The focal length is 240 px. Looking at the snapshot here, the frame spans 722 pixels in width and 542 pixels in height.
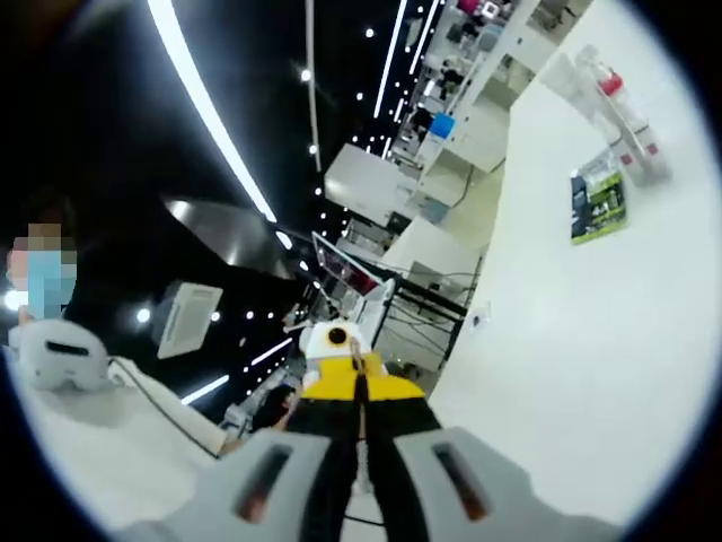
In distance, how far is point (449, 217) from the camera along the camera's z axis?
12.085 feet

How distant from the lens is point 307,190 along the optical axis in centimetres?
454.9

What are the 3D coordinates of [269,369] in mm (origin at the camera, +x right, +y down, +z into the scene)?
(-2319, 2512, 5166)

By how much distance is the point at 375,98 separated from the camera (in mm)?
4562

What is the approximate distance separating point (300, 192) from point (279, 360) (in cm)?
386.5

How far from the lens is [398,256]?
2.025 m

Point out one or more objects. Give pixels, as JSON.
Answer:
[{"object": "poster", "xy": [599, 199]}]

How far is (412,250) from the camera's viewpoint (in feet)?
6.462

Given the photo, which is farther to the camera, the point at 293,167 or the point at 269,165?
the point at 293,167

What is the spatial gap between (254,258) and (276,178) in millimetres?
3067

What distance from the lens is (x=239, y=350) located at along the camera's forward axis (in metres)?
4.566

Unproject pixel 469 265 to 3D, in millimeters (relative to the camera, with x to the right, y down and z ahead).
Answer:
(979, -24, 2004)

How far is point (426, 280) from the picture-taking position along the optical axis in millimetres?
2120

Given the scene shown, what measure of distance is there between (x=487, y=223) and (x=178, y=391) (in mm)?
5101

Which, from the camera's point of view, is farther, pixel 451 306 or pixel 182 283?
pixel 182 283

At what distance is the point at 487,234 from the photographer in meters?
2.087

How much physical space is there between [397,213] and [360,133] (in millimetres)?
2302

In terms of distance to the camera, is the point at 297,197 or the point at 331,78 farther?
the point at 297,197
